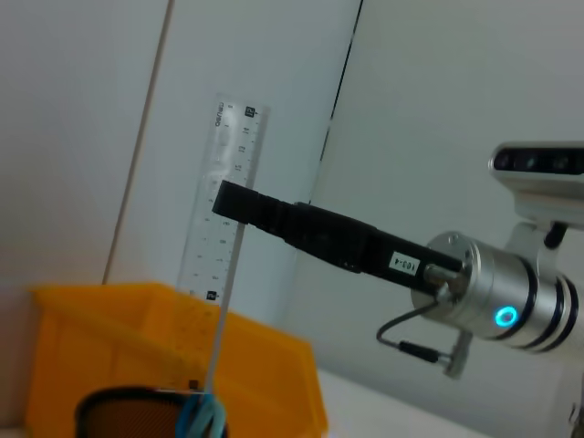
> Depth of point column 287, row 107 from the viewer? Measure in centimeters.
71.1 cm
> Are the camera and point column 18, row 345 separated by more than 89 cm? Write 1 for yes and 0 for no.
0
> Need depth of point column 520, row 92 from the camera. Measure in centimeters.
73.1 cm
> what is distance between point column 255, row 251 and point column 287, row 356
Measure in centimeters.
28.1 cm
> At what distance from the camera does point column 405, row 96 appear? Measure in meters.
0.788 m
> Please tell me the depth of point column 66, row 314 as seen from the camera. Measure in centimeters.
42.3 cm
